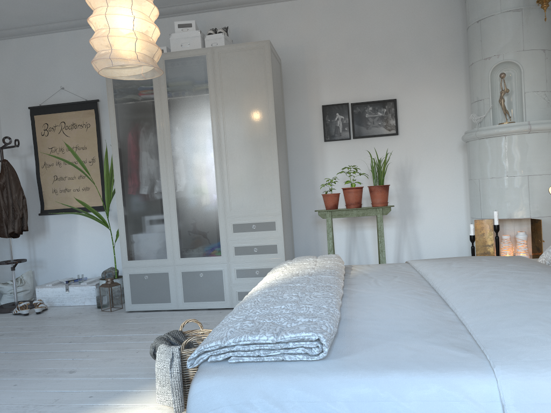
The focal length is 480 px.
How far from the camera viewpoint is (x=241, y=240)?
395 centimetres

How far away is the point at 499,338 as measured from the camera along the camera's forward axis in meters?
1.18

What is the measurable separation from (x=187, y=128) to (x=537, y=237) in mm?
4796

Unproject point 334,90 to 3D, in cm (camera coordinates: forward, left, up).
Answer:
(449, -55, 117)

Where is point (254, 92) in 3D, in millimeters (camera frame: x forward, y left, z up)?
(3870, 172, 998)

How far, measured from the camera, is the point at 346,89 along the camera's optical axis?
447 cm

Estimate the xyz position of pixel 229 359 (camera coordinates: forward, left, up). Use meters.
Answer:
(1.21, 0.12, -0.37)

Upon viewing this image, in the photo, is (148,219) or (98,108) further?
(148,219)

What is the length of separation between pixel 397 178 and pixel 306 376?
356cm

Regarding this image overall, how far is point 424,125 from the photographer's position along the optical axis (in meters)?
4.38

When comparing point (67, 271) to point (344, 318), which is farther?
point (67, 271)

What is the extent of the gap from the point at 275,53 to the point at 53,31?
2.46 metres

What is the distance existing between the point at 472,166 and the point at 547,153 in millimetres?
535

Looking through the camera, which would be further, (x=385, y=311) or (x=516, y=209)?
(x=516, y=209)

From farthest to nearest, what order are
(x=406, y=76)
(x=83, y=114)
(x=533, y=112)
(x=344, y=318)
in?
(x=83, y=114) > (x=406, y=76) > (x=533, y=112) > (x=344, y=318)

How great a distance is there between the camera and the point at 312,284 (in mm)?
1756

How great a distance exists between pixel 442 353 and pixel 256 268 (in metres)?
2.85

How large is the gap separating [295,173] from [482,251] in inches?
70.9

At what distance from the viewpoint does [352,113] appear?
4445 millimetres

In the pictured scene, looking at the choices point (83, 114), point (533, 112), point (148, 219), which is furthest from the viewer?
point (148, 219)

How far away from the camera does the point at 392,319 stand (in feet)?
4.71

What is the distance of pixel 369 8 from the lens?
4.40m

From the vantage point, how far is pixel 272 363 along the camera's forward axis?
1193 millimetres
